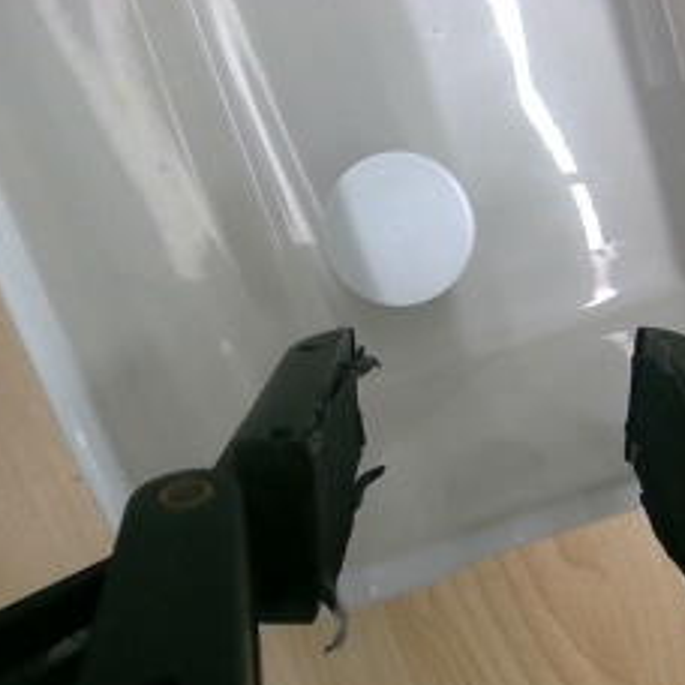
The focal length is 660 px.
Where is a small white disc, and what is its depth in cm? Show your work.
Location: (401, 229)
Edges: (343, 173), (451, 281)
Apparent span = sqrt((451 - 343)**2 + (281 - 173)**2) = 153 px
True span ~ 4.0 cm
Distance from the camera = focal length * true span / apparent span = 660 * 4.0 / 153 = 17.3 cm
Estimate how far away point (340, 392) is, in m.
0.087
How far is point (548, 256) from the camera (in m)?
0.228
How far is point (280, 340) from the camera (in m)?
0.230
